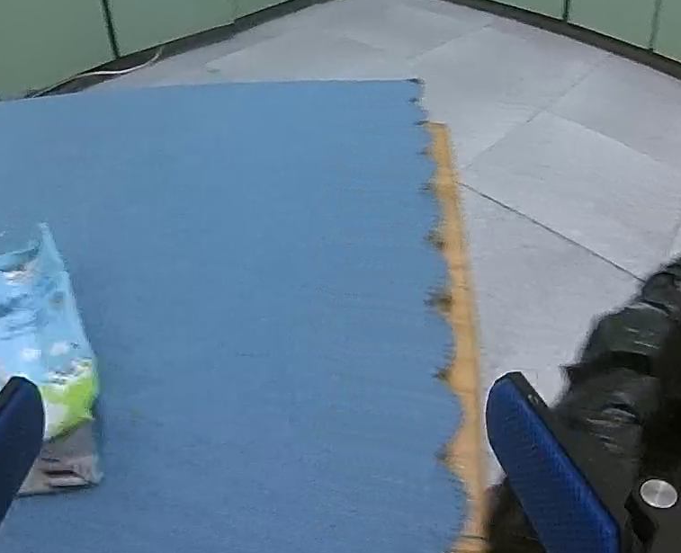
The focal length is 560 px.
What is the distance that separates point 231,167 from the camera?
1.022ft

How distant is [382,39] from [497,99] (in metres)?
0.566

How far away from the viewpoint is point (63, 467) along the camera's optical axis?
0.173m

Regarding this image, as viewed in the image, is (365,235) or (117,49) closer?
(365,235)

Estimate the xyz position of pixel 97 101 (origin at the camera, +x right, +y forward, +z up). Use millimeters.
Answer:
(-189, 389, 137)

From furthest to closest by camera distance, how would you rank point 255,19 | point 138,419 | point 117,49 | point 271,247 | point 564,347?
1. point 255,19
2. point 117,49
3. point 564,347
4. point 271,247
5. point 138,419

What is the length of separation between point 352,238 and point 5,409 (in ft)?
0.637

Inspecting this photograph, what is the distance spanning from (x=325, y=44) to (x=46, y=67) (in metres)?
0.944

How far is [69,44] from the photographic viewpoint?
147.7cm

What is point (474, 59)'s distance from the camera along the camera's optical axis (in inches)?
66.79

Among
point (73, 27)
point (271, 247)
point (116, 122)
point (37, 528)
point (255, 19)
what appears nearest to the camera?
point (37, 528)

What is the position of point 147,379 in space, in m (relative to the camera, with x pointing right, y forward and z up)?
(-0.075, 0.207, -0.042)

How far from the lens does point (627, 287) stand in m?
0.950

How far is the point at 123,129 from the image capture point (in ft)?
1.159

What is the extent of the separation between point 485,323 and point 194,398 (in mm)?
759

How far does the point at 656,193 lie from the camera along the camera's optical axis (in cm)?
116.2

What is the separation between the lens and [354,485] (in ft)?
0.578

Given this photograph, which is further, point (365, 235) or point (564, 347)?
point (564, 347)

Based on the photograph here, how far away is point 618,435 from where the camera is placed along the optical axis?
161mm

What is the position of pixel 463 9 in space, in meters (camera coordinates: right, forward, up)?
(0.551, 2.106, 1.105)

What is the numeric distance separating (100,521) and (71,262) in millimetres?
141

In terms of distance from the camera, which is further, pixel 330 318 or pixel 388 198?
pixel 388 198

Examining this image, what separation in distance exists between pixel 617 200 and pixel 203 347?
3.832ft
